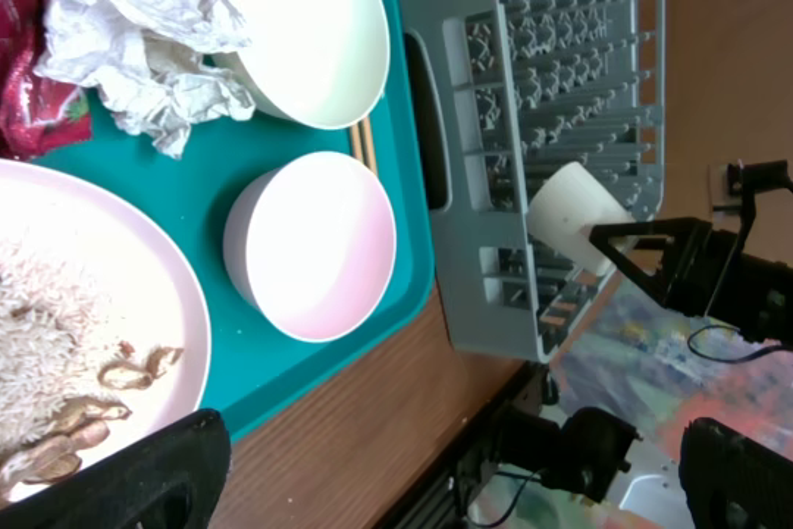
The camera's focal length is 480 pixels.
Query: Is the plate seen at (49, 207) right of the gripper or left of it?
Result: left
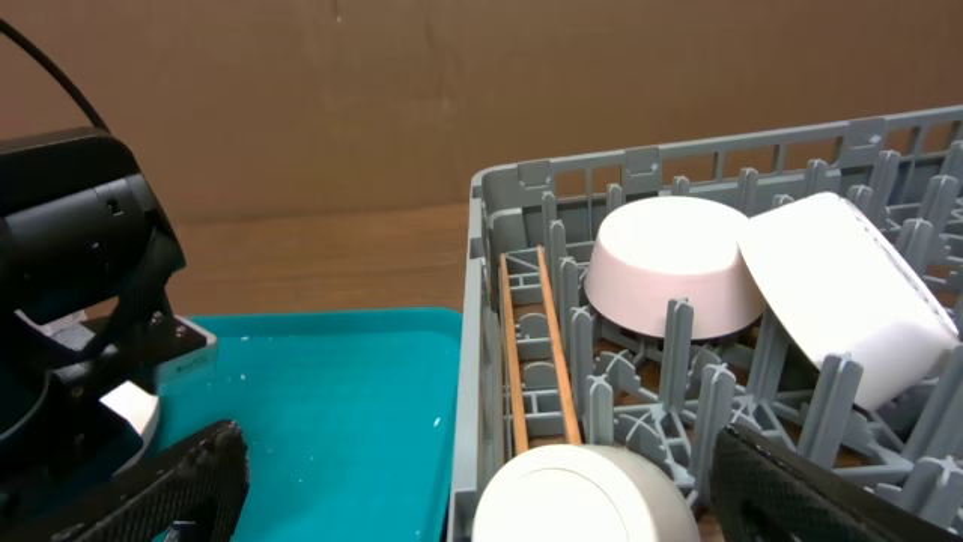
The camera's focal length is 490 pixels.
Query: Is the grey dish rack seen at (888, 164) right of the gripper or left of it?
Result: right
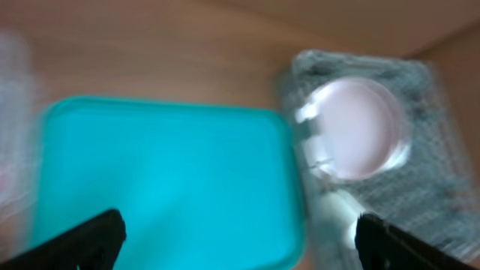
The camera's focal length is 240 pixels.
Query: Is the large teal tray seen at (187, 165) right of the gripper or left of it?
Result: left
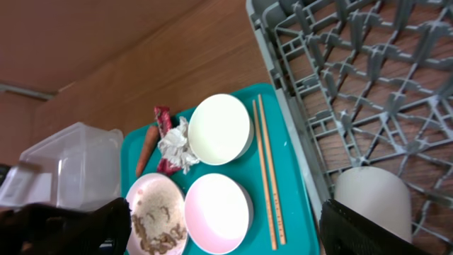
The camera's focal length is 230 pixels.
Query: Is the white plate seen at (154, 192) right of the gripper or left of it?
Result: left
